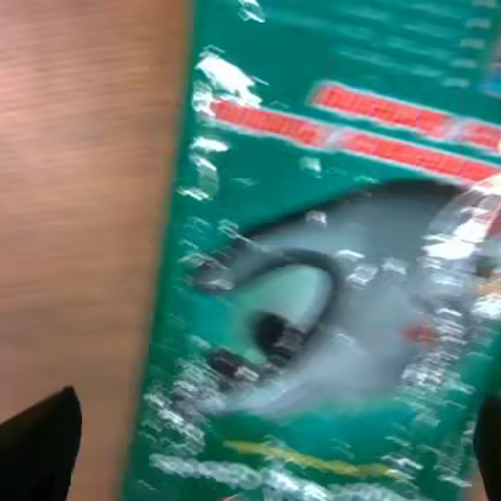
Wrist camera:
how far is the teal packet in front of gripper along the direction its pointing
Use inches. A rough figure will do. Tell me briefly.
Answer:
Approximately 3 inches.
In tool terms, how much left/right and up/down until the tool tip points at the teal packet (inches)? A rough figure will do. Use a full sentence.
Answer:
The move is 2 inches to the right and 2 inches up.
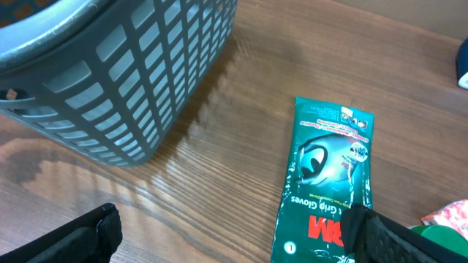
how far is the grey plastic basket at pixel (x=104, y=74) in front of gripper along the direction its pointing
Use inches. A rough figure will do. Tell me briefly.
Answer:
Approximately 4 inches.
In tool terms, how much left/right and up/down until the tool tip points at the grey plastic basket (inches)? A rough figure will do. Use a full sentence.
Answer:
The move is 4 inches to the left and 1 inch up.
